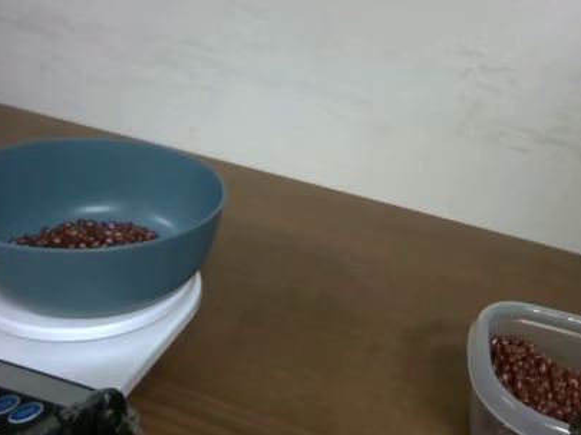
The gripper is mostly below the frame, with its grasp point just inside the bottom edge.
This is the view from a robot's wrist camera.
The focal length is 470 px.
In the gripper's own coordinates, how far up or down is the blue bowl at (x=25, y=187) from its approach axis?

down: 1.2 in

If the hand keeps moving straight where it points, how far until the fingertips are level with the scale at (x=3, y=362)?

about 5.7 in

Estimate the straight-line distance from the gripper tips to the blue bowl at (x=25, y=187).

about 14.0 in

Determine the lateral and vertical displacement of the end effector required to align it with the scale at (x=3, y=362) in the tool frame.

left: 8.2 in; down: 4.1 in

